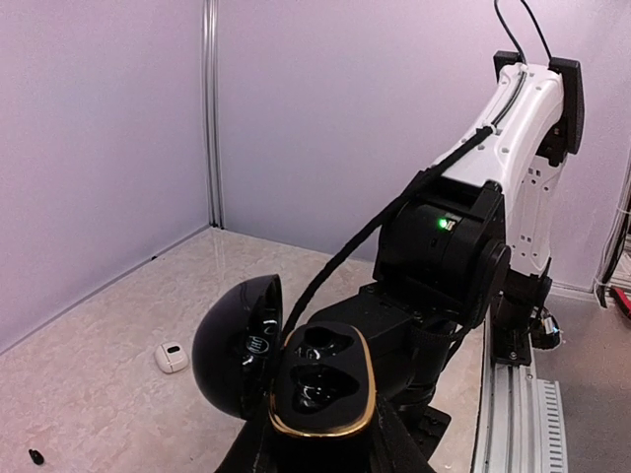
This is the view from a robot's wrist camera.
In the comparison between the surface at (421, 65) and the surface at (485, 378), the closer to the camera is the surface at (485, 378).
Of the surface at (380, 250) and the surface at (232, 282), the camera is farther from the surface at (232, 282).
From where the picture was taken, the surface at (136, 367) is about 44.5 centimetres away.
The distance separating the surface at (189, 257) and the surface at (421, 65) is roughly 65.7 centimetres.
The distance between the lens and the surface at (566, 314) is 56.1 centimetres.
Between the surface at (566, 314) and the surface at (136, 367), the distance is 77.6 centimetres.
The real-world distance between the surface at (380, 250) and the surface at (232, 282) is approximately 49.1 centimetres.
